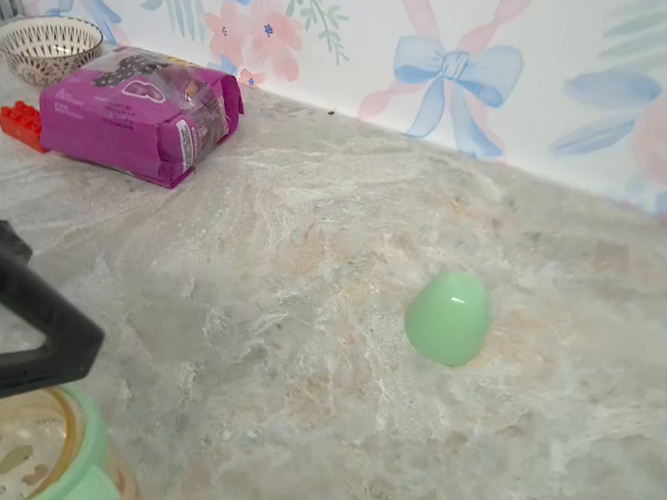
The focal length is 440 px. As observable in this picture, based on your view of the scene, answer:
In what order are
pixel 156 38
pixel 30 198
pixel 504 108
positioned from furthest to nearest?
1. pixel 156 38
2. pixel 504 108
3. pixel 30 198

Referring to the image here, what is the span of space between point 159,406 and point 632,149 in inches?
21.79

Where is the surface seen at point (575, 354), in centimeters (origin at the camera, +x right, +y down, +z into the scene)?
(19.5, 8.1, 36.3)

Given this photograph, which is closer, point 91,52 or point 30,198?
point 30,198

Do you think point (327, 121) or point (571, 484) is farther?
point (327, 121)

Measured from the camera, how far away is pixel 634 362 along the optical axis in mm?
367

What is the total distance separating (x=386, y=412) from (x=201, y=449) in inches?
4.91

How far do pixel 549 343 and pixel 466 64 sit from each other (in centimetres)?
32.3

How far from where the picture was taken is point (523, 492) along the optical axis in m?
0.273

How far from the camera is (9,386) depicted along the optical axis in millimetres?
106

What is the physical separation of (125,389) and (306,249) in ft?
0.620

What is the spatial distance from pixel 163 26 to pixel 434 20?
15.07 inches

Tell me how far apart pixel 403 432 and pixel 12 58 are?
0.517 meters

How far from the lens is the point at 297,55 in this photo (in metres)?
0.600

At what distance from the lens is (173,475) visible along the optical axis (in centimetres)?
24.2

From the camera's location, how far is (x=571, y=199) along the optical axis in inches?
21.04

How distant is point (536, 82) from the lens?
1.717ft

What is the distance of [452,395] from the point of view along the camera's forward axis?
0.315 meters

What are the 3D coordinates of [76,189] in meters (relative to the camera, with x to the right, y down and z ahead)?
(-0.244, -0.052, 0.405)

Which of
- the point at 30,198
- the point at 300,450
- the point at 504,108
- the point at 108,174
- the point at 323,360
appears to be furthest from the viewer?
the point at 504,108

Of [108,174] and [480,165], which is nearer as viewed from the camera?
[108,174]

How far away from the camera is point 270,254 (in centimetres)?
38.7

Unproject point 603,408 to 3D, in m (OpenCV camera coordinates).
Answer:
(0.200, 0.111, 0.331)
